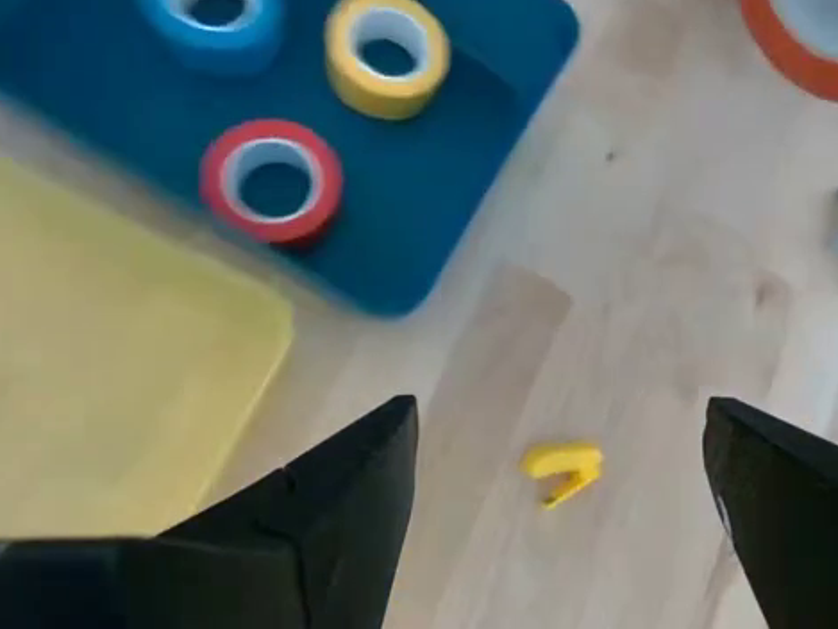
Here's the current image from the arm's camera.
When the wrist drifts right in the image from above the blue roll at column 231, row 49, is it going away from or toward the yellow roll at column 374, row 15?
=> toward
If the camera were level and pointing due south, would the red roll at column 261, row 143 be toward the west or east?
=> east
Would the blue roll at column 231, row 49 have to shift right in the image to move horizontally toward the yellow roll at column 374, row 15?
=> yes
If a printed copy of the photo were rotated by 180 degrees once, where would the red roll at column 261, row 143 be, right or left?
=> right
